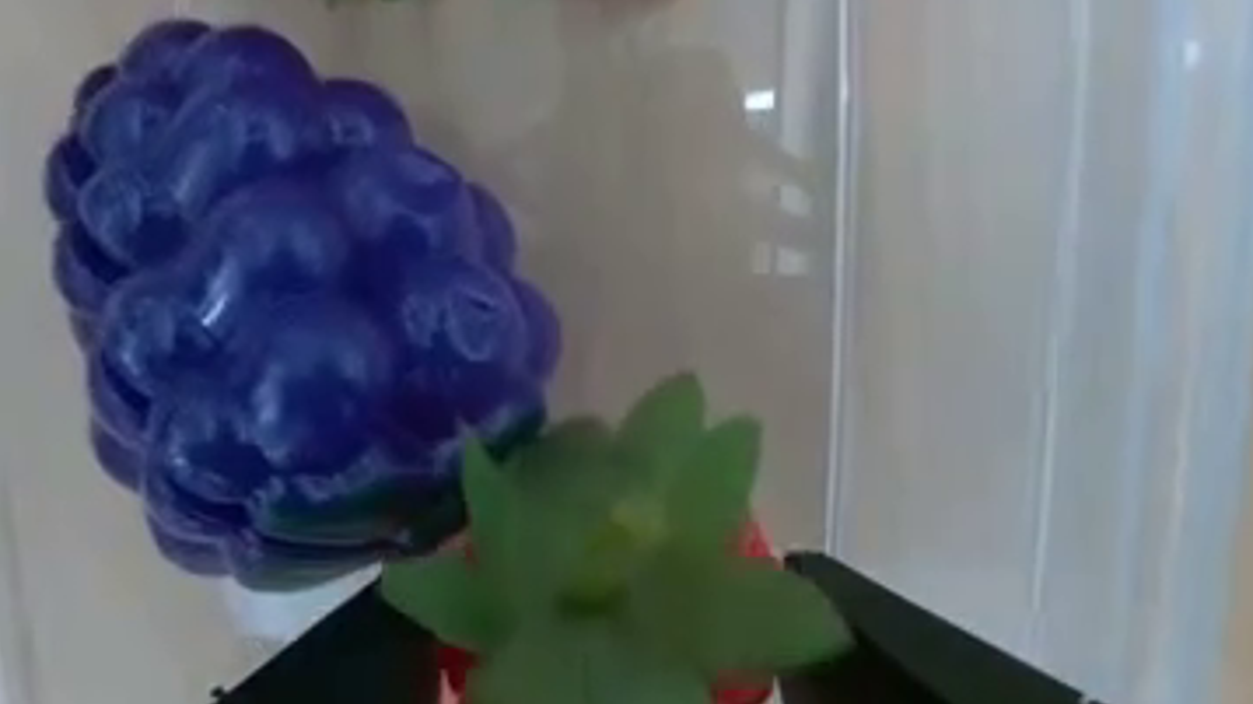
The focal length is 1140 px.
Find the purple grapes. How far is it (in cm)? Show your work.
Position in the image: (292, 316)
Edges: (88, 428), (456, 172)
Size in pixels = sqrt((456 - 88)^2 + (428 - 172)^2) = 448 px
Physical size ≈ 4.3 cm
Depth = focal length * physical size / size in pixels = 1140 * 4.3 / 448 = 10.9 cm
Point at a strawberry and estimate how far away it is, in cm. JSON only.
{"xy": [603, 614], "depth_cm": 9.3}
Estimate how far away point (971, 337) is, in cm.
13.9
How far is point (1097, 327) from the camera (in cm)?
13.7
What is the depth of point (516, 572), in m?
0.095
